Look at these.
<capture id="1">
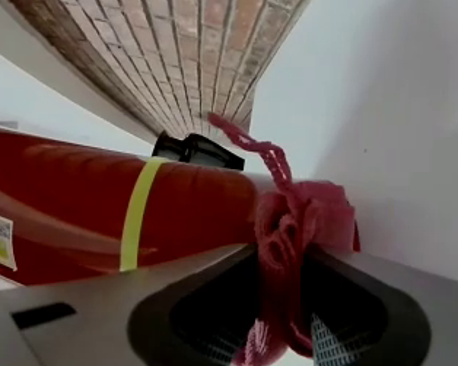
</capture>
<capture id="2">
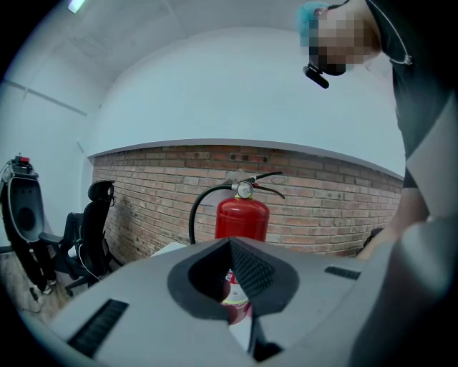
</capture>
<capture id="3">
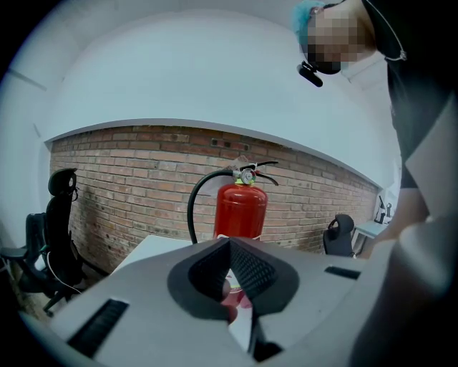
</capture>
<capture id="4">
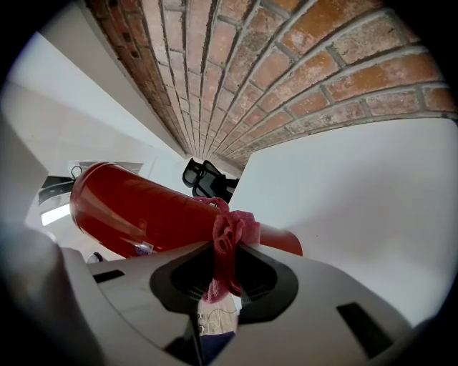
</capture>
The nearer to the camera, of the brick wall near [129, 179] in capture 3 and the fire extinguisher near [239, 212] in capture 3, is the fire extinguisher.
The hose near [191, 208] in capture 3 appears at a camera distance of 24 cm.
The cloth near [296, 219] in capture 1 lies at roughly 10 cm from the camera.
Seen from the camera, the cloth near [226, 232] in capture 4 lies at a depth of 10 cm.
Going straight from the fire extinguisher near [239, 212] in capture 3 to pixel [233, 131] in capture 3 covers 48 cm.
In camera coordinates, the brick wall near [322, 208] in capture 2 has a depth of 54 cm.
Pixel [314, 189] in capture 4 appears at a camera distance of 21 cm.
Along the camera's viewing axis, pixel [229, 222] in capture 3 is 23 cm out.
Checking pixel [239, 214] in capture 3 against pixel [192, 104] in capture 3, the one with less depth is pixel [239, 214] in capture 3.
